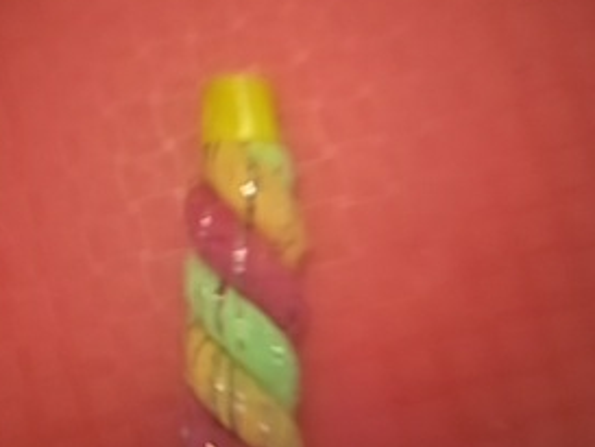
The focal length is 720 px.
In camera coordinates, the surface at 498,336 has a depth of 11.5 centimetres.
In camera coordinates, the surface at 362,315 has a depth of 11.5 centimetres.
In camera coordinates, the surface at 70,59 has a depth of 11.9 centimetres.
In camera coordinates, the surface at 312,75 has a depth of 11.9 centimetres.
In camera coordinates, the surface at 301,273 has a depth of 10.5 centimetres.
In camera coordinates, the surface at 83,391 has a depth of 11.3 centimetres.
